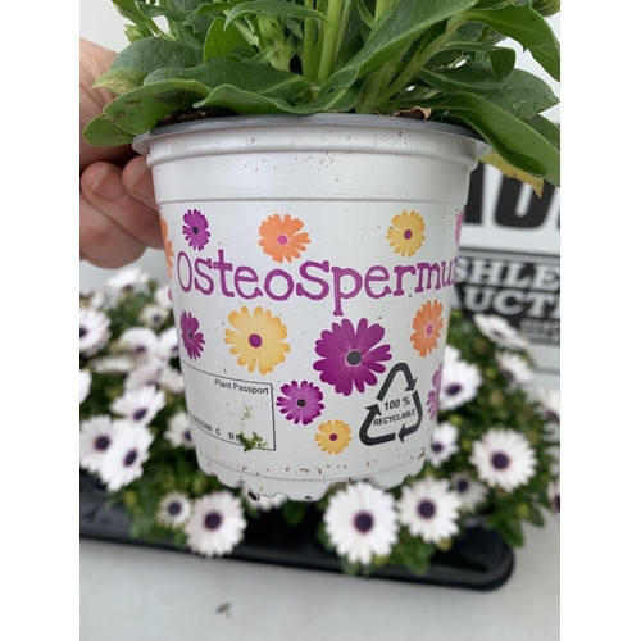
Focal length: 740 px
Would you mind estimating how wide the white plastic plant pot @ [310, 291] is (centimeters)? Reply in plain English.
In reality, the white plastic plant pot @ [310, 291] is 13.9 centimeters wide.
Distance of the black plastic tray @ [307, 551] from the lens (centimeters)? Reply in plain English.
The estimated depth of the black plastic tray @ [307, 551] from the camera is 44.5 centimeters.
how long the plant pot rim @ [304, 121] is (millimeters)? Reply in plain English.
In real life, the plant pot rim @ [304, 121] is about 115 millimeters long.
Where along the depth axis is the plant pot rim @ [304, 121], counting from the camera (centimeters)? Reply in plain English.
The plant pot rim @ [304, 121] lies at roughly 24.9 centimeters from the camera.
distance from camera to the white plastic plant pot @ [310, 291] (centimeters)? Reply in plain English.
From the viewpoint of this photo, the white plastic plant pot @ [310, 291] is 26.4 centimeters away.
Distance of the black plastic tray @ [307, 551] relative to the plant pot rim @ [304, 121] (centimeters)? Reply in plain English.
Taking depth into account, the plant pot rim @ [304, 121] and the black plastic tray @ [307, 551] are 28.4 centimeters apart.
